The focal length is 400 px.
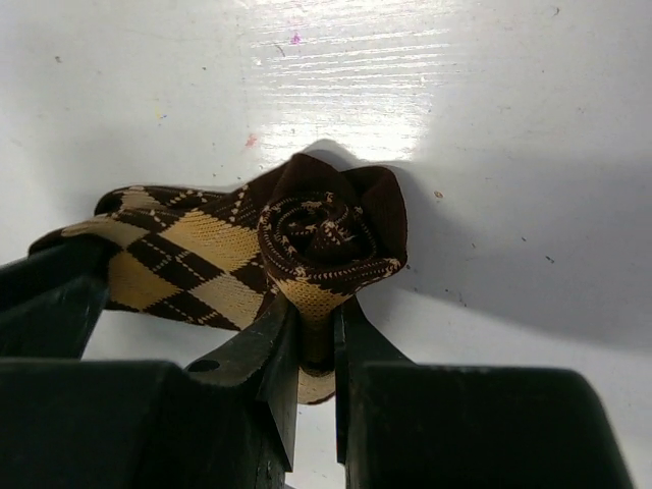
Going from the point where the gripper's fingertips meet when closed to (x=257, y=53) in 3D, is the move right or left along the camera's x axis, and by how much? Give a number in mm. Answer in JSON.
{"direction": "left", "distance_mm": 21}

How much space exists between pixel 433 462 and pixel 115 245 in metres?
0.209

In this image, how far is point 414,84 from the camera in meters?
0.117

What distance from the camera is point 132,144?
0.183 metres

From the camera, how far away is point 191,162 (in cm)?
17.2

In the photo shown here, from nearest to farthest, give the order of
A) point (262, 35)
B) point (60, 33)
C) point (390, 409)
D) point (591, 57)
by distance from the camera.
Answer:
point (390, 409) < point (591, 57) < point (262, 35) < point (60, 33)

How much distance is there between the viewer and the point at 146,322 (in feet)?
0.854

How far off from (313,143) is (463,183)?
0.174 ft

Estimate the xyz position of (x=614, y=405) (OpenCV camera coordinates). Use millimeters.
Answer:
(99, 58, 140)

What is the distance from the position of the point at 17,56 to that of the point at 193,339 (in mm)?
170

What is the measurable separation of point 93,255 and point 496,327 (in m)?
0.188

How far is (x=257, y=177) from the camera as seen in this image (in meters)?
0.154

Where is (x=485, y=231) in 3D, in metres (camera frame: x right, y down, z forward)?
(0.049, -0.003, 0.130)

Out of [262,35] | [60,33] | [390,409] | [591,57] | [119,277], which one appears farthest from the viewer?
[119,277]

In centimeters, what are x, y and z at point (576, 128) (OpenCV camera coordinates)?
(6.4, -3.0, 10.5)

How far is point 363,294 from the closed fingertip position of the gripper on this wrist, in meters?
0.024

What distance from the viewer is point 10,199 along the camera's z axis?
0.852ft

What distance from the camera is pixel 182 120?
0.163 meters

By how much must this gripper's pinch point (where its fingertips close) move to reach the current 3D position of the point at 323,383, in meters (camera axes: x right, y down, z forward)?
(0.002, 0.031, -0.008)

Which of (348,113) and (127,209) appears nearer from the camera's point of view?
(348,113)

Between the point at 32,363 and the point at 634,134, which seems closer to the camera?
the point at 32,363

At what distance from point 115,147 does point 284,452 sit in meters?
0.164

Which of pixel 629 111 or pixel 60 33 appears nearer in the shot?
pixel 629 111

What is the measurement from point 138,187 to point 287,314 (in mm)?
123

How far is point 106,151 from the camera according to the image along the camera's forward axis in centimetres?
19.4

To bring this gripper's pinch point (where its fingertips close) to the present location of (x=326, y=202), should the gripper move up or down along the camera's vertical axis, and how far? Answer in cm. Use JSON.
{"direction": "up", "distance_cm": 3.1}

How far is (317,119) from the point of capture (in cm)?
13.7
